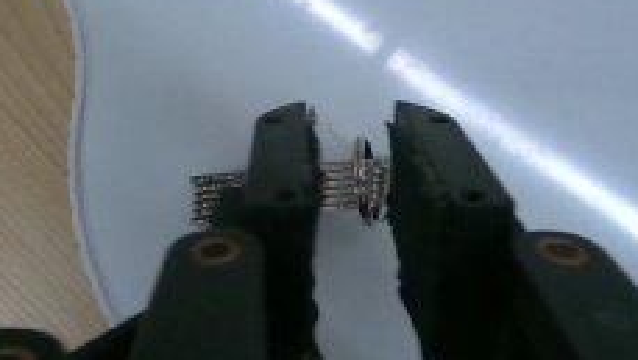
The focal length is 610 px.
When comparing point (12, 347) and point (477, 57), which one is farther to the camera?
point (477, 57)

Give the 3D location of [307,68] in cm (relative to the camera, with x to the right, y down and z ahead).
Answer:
(-0.3, -2.9, 15.7)

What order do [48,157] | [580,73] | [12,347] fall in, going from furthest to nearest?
[48,157] → [580,73] → [12,347]

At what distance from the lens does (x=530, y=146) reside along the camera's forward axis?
0.15 meters

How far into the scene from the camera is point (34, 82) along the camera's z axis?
0.17m

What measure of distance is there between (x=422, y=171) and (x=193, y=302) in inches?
1.51

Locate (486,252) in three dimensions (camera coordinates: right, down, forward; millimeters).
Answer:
(21, 9, 78)

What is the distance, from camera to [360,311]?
157 millimetres

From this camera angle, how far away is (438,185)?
0.08 metres

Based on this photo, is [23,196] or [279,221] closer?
[279,221]

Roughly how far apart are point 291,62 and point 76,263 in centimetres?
8.4

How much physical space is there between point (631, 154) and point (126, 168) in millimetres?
129

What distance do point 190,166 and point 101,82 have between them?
34mm

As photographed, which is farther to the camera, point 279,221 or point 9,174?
point 9,174

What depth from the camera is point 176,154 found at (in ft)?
0.52

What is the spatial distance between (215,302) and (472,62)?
112 mm

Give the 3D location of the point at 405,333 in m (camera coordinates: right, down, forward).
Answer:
(0.021, 0.038, 0.156)

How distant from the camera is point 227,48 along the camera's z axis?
0.518 feet

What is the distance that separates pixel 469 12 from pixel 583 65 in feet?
0.10

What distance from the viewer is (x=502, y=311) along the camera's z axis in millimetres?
79

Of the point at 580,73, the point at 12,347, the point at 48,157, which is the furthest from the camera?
the point at 48,157

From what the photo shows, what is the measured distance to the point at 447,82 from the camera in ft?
0.51

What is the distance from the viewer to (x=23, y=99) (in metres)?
0.17
